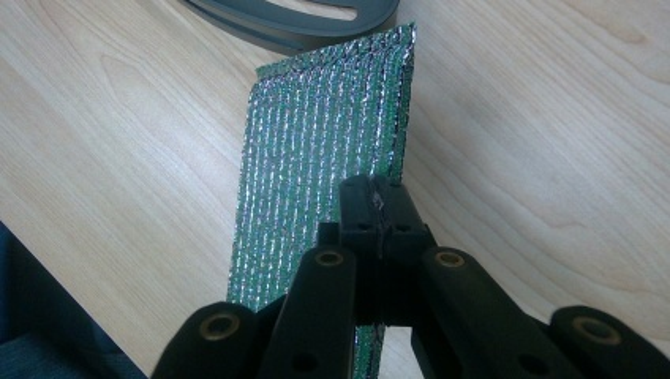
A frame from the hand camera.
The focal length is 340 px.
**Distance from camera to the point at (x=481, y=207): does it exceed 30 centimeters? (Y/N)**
N

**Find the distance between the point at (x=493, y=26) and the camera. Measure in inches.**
approximately 7.8 inches

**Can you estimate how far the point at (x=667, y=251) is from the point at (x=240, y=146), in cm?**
approximately 25.4 centimeters

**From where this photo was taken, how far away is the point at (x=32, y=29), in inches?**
approximately 8.8 inches

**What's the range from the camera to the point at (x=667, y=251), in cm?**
approximately 19.3 centimeters

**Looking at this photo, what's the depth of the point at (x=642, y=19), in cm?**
approximately 19.1 centimeters

